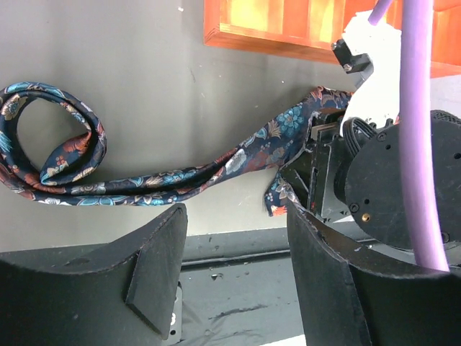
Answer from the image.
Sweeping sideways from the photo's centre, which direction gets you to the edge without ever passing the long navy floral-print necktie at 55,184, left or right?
right
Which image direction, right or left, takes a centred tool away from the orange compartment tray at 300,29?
left
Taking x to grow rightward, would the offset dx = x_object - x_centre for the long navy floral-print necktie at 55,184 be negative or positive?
negative
